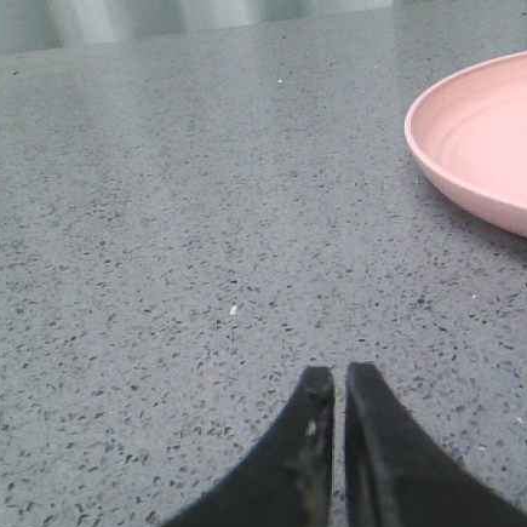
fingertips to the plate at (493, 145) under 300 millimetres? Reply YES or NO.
YES

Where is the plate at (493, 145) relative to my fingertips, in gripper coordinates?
83 millimetres to the right / 23 millimetres up / 208 millimetres forward

